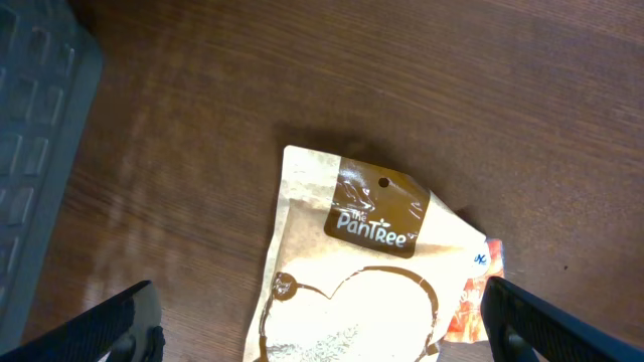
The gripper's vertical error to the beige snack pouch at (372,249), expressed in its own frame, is 82mm down.
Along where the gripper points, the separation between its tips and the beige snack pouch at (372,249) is 127mm.
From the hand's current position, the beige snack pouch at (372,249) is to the right.
